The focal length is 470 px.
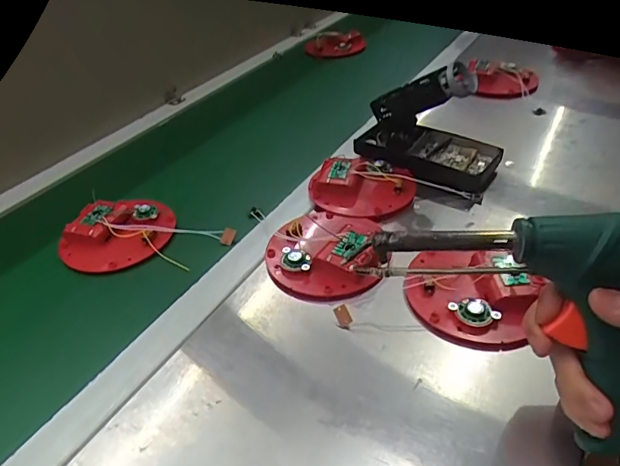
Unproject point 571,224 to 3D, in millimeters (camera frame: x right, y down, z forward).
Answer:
(147, -5, 267)

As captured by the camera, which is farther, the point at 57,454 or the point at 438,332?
the point at 438,332

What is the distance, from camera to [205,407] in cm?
35.0

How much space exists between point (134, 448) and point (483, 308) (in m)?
0.28

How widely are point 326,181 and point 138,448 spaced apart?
1.081 ft

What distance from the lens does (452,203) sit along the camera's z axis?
0.55 metres

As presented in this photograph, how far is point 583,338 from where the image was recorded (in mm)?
280

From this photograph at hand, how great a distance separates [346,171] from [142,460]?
0.36 metres

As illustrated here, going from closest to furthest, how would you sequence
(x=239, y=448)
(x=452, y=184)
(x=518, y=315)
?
(x=239, y=448), (x=518, y=315), (x=452, y=184)

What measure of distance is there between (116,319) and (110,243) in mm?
106

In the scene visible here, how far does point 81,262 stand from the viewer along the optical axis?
0.49 m

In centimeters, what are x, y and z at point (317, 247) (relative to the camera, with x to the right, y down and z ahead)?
(0.7, 1.5, 46.6)

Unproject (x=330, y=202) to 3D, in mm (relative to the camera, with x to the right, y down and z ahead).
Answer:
(23, -35, 536)

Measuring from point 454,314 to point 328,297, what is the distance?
4.26 inches

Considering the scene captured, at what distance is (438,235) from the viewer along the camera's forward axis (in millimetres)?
284

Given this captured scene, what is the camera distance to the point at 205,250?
0.52m

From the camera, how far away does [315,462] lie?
1.022ft

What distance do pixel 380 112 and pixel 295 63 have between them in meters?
0.50

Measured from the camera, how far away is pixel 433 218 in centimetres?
54.3

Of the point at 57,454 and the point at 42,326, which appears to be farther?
the point at 42,326

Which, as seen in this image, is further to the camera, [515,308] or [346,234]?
[346,234]

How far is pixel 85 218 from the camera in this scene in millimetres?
526

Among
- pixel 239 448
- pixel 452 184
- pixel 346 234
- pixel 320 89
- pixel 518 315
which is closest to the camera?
pixel 239 448
